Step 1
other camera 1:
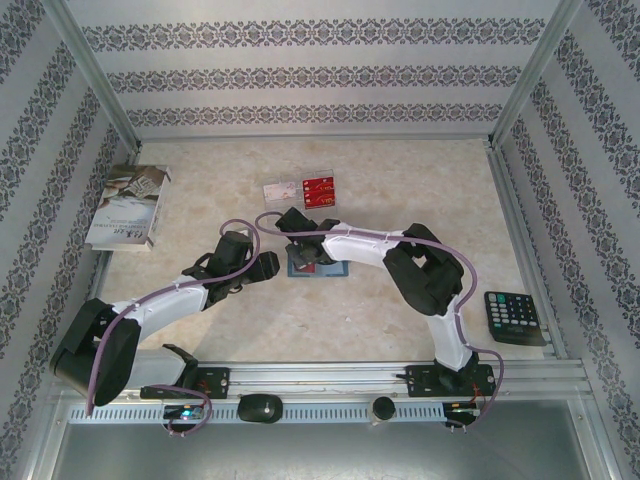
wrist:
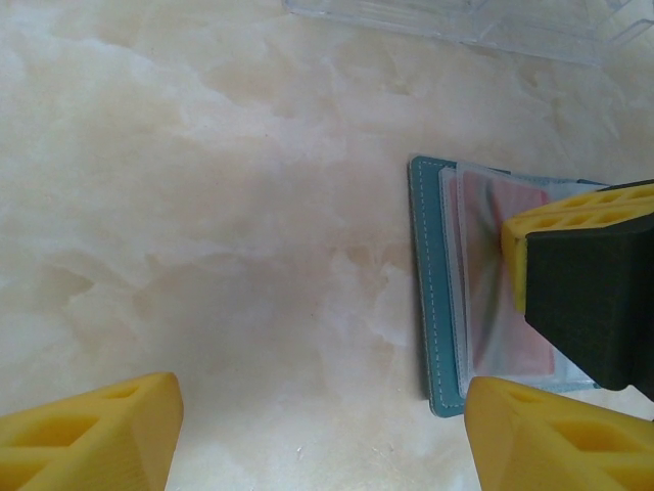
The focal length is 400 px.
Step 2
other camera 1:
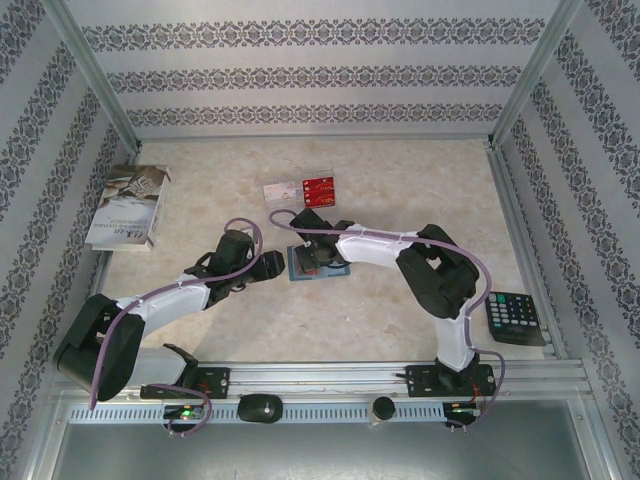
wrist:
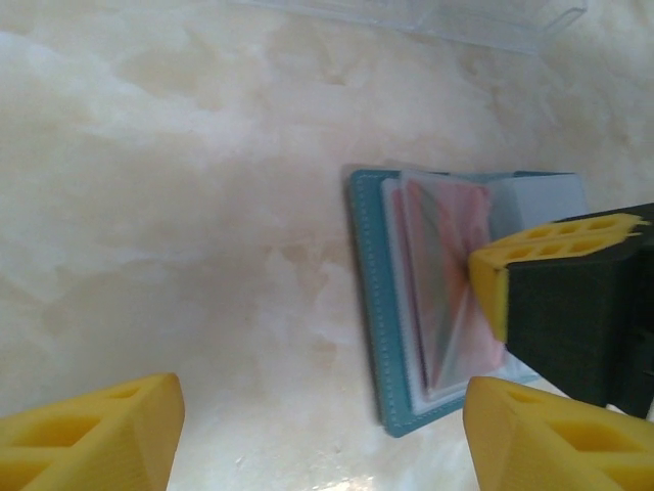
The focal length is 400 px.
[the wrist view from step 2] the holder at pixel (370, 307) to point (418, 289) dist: 2.3 centimeters
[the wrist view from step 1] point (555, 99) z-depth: 21.7 centimeters
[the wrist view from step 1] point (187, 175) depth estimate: 13.3 centimeters
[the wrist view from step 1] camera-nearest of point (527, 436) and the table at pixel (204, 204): Point (527, 436)
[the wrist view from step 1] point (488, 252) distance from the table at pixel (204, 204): 11.9 centimeters
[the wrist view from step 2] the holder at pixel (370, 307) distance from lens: 15.5 centimeters
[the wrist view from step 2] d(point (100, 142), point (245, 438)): 10.5 centimeters
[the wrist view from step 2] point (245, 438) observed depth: 13.2 centimeters
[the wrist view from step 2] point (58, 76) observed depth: 11.9 centimeters
